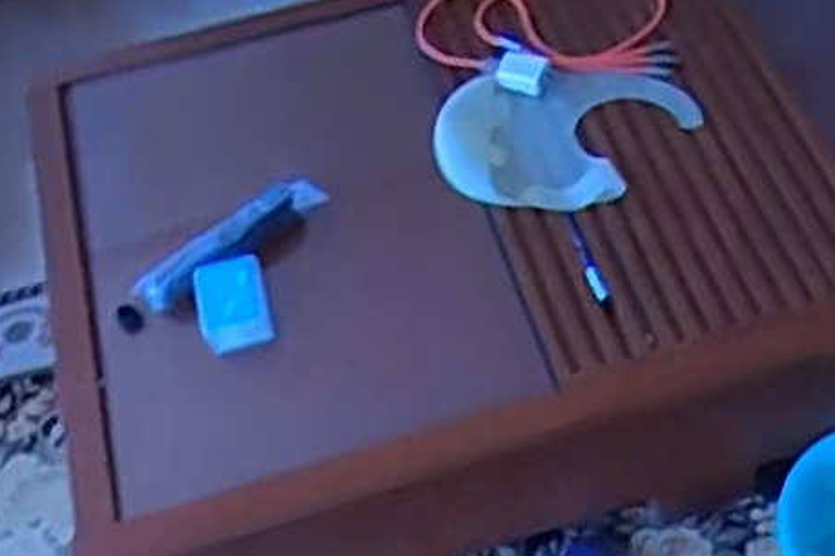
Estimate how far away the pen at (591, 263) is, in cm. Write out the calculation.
Edge pixels: (566, 216), (610, 310)
Physical size across the view ~ 10.8 cm
Apparent size = sqrt((610 - 566)**2 + (310 - 216)**2) = 104 px
Focal length ~ 1190 px
Depth = focal length * physical size / apparent size = 1190 * 10.8 / 104 = 123.6 cm
